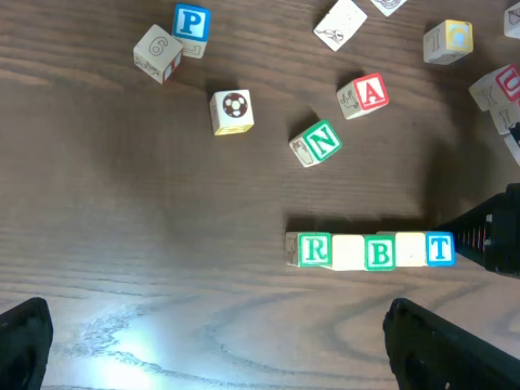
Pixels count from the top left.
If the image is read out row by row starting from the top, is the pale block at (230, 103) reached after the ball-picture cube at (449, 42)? Yes
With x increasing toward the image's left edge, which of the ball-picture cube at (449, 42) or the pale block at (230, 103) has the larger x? The pale block
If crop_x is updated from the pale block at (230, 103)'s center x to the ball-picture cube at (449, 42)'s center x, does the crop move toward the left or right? Right
